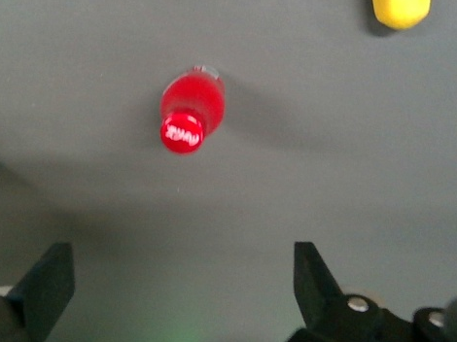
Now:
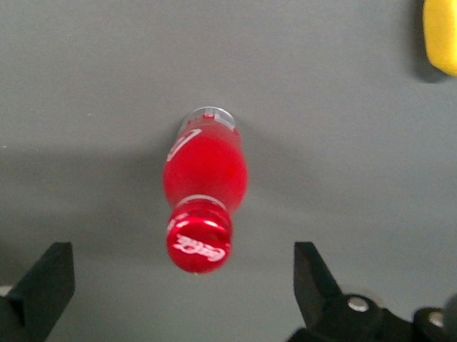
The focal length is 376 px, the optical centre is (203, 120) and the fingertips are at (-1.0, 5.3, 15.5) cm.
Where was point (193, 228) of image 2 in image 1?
[178, 121]
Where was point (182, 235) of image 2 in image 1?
[170, 126]
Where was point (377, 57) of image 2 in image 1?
[335, 18]
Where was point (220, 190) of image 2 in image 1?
[200, 106]
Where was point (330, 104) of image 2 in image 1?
[298, 58]
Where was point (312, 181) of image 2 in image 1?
[287, 123]
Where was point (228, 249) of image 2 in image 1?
[202, 136]
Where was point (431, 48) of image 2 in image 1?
[376, 7]
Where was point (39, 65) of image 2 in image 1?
[59, 36]
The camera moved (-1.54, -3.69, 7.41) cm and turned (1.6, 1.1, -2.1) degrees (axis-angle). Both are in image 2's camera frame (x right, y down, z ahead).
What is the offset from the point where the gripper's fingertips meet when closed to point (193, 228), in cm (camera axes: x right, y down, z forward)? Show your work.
Same point in image 1: (178, 121)
Lens distortion: small
With the camera's turn undone = (178, 121) rotated by (-1.6, -1.1, 2.1) degrees = (171, 130)
Disparity in y = 130 - 228 = -98 px
Pixels from centre = 130 - 120 = 10 px
Depth = (focal length * move down - pixels from centre * move ahead) / disparity = (376 * (-3.69) - 10 * 7.41) / (-98) = (-1387.44 - 74.1) / (-98) = -1461.54 / (-98) = 14.9 cm
Right of the camera = (x - centre x) * depth / focal length = (193 - 203) * 14.9 / 376 = -0.4 cm
Down from the camera = (y - centre y) * depth / focal length = (228 - 120) * 14.9 / 376 = 4.3 cm
Offset = (right, down, depth) - fingertips = (-0.4, 4.3, 14.9) - (-1.0, 5.3, 15.5) = (0.6, -1.0, -0.6) cm
Would the fingertips close on that exact spot? maybe
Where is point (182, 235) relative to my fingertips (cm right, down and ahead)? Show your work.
Same point in image 1: (170, 126)
Lens distortion: small
With the camera's turn undone = (170, 126) rotated by (-1.6, -1.1, 2.1) degrees = (162, 135)
Disparity in y = 135 - 235 = -100 px
Pixels from centre = 135 - 120 = 15 px
Depth = (focal length * move down - pixels from centre * move ahead) / disparity = (376 * (-3.69) - 15 * 7.41) / (-100) = (-1387.44 - 111.15) / (-100) = -1498.59 / (-100) = 15.0 cm
Right of the camera = (x - centre x) * depth / focal length = (182 - 203) * 15.0 / 376 = -0.8 cm
Down from the camera = (y - centre y) * depth / focal length = (235 - 120) * 15.0 / 376 = 4.6 cm
Offset = (right, down, depth) - fingertips = (-0.8, 4.6, 15.0) - (-1.0, 5.3, 15.5) = (0.2, -0.7, -0.5) cm
Would the fingertips close on that exact spot? yes
